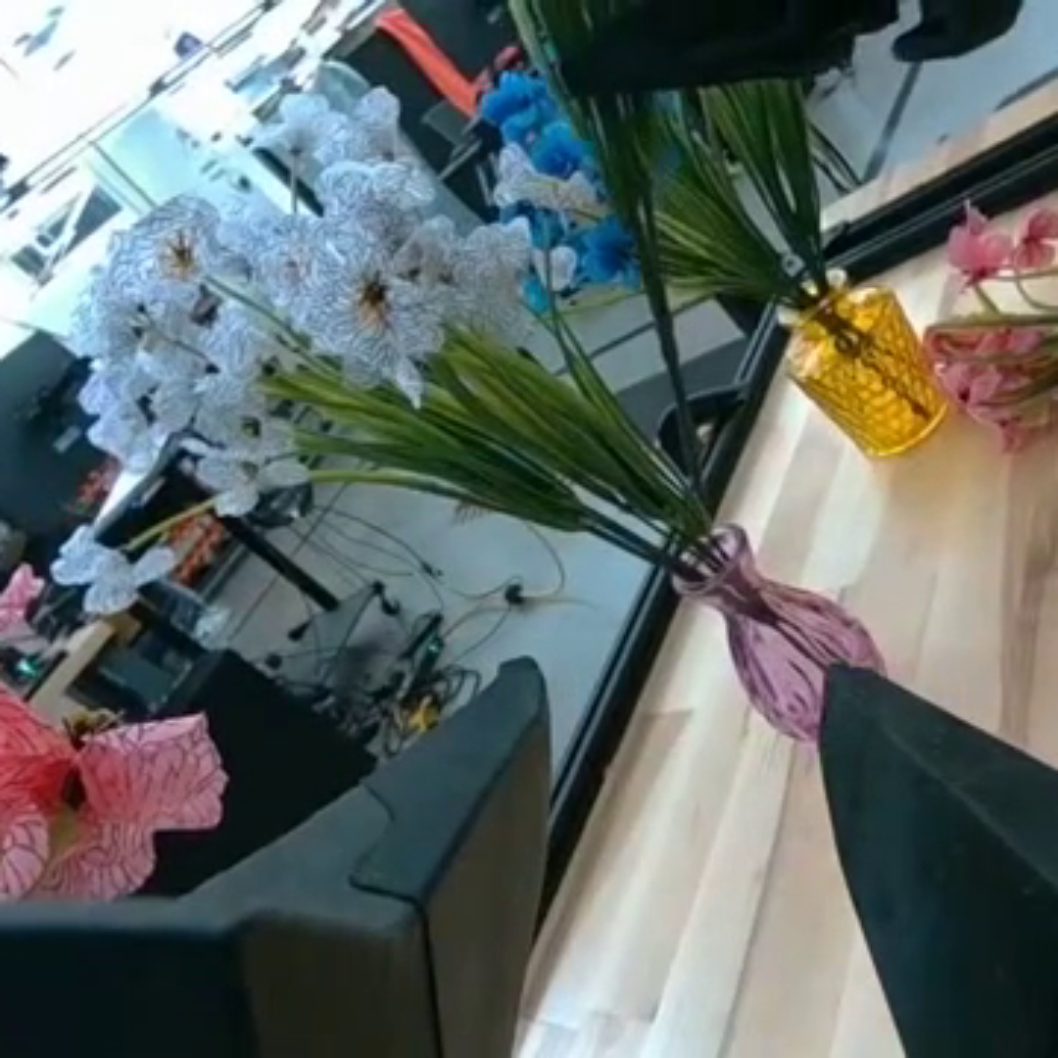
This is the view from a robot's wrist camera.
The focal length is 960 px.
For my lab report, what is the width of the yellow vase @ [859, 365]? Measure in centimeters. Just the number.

6.3

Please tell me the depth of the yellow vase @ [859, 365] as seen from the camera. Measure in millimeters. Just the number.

527

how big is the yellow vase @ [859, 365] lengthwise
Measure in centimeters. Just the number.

9.7

